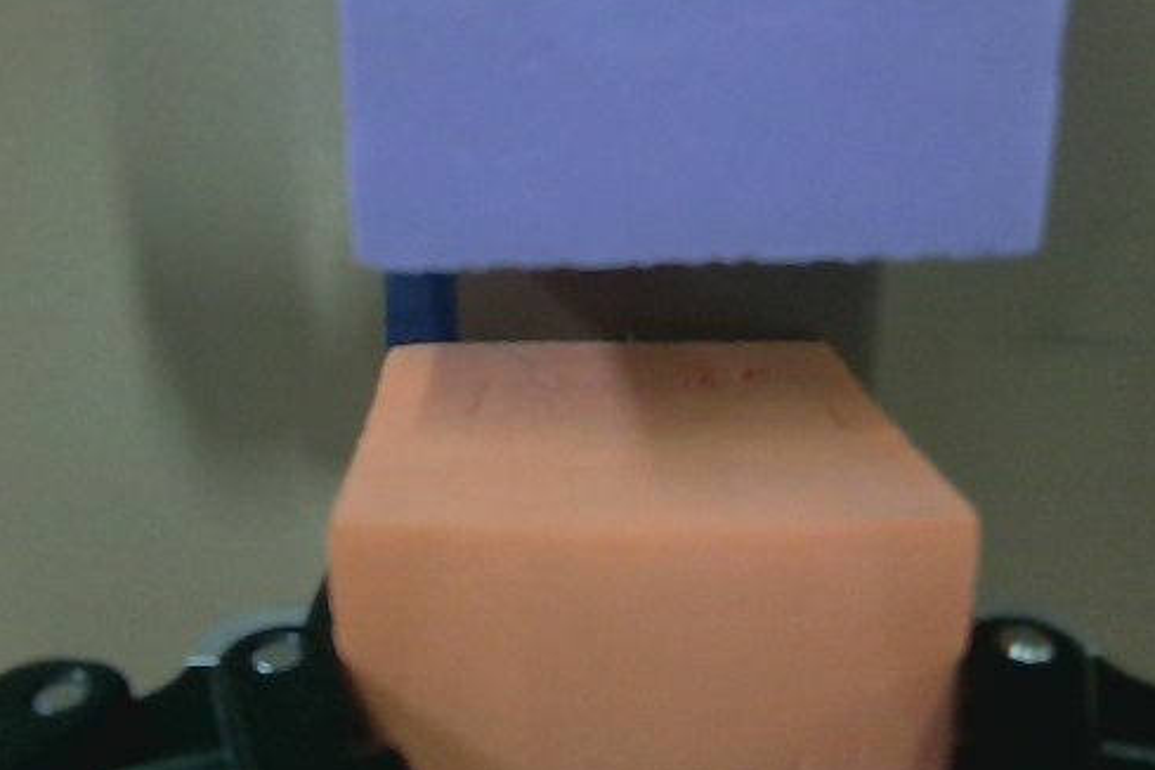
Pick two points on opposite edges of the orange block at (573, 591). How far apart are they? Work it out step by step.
True size ≈ 6.2 cm
Opposite edges: (331, 591), (974, 591)
Size in pixels = 974 − 331 = 643 px
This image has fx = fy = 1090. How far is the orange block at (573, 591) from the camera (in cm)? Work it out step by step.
Distance = focal length × true size / size in pixels = 1090 × 6.2 / 643 = 10.5 cm
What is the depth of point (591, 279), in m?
0.154
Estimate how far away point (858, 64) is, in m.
0.090
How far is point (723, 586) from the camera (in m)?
0.105
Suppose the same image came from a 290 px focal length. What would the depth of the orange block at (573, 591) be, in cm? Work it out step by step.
Distance = focal length × true size / size in pixels = 290 × 6.2 / 643 = 2.8 cm
